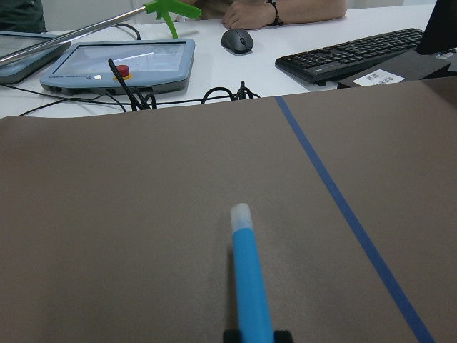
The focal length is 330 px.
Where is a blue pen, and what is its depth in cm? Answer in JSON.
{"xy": [254, 321], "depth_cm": 16.5}
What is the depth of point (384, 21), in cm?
99.3
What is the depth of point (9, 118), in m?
0.397
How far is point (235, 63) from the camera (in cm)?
77.5
